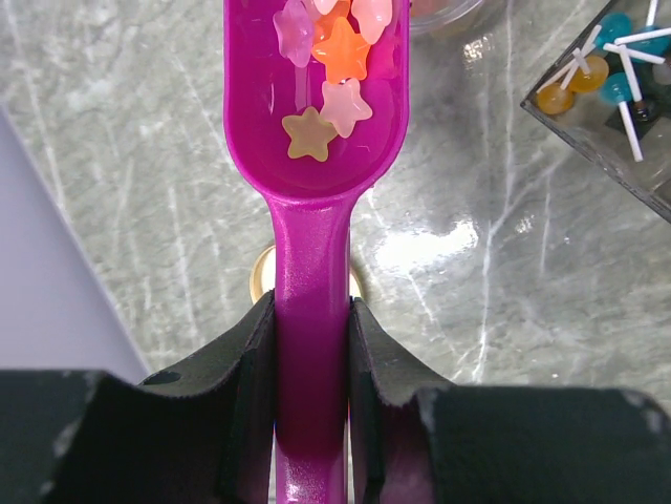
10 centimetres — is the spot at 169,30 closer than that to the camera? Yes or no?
no

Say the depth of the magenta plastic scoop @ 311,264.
11.8 centimetres

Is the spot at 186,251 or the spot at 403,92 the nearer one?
the spot at 403,92

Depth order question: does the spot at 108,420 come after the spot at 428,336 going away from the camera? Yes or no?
no

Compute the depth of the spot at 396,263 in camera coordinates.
26.4 centimetres

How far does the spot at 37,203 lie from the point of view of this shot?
39.7 centimetres

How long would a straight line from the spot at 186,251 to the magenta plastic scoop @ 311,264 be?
23.8 centimetres

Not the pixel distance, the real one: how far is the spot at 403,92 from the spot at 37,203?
42.0 centimetres

